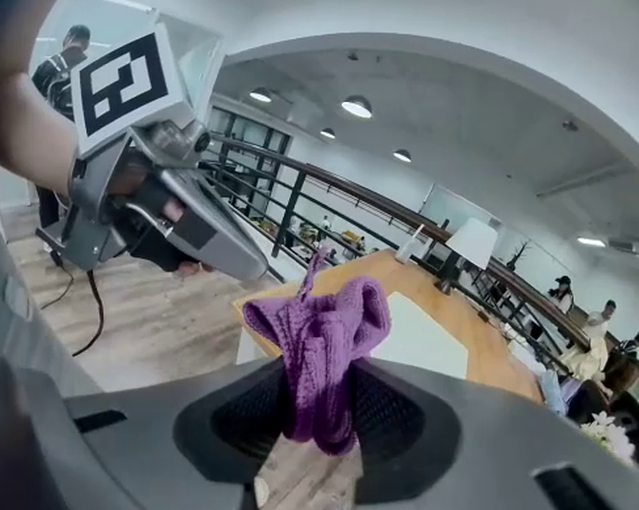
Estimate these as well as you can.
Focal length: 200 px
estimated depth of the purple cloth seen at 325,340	9cm
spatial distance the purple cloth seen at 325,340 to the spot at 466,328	80cm
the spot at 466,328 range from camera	62cm
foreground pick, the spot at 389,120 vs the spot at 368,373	the spot at 368,373
